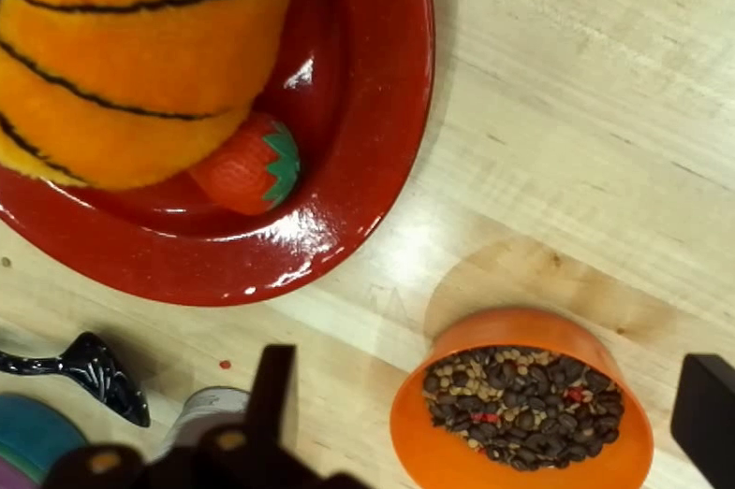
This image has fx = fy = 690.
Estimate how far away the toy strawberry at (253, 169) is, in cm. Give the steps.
True span ≈ 4.4 cm
Endpoints: (215, 204), (292, 135)
Span in the image = √((292 - 215)² + (204 - 135)²) = 103 px
Distance = focal length × true span / span in the image = 690 × 4.4 / 103 = 29.5 cm
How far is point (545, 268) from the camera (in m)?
0.317
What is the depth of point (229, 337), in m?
0.383
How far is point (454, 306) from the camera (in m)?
0.338
